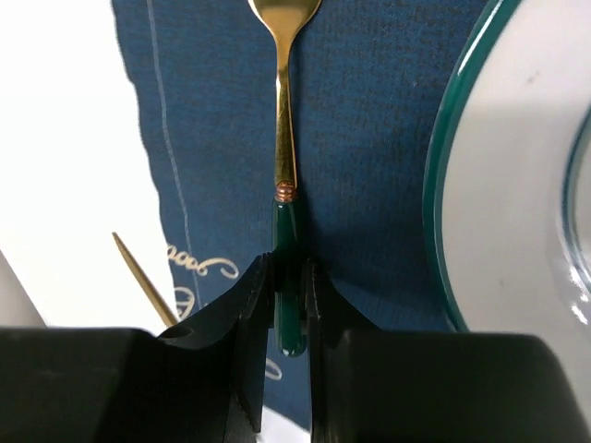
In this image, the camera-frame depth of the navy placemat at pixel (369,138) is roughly 11.0 cm.
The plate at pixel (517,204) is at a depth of 9.3 cm.
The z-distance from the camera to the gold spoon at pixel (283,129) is 12.1 cm.
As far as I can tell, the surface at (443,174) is 9.7 cm from the camera.
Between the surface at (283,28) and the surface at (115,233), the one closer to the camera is the surface at (283,28).
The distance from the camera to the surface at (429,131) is 9.9 cm.
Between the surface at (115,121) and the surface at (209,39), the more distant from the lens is the surface at (115,121).
